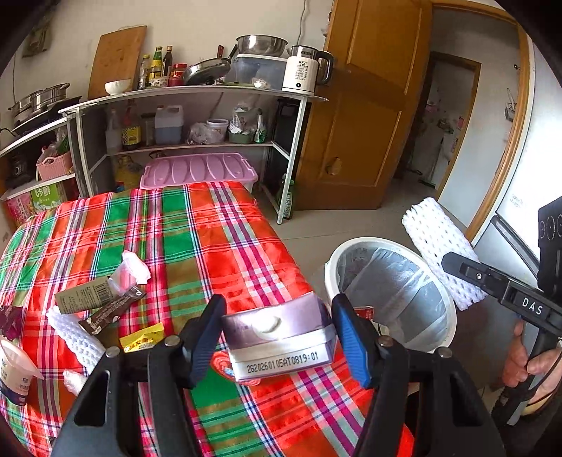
Q1. how far between pixel (260,268) and pixel (359,349)
Answer in inches. Reply in plain English.
A1. Approximately 8.2 in.

Q2. Which has the lower depth value, pixel (235,122) or pixel (359,349)? Reply in plain English.
A2. Pixel (359,349), it seems.

Q3. Which of pixel (459,185) and pixel (260,268) is at the greater distance from the camera? Reply in plain English.
A3. Pixel (459,185).

Q4. In this picture, how far from the camera is pixel (174,184)? Answer in inches. Reply in plain English.
A4. Depth: 30.8 in.

Q5. Is pixel (216,381) or pixel (331,264) the nearer one? Reply in plain English.
A5. Pixel (216,381) is nearer the lens.

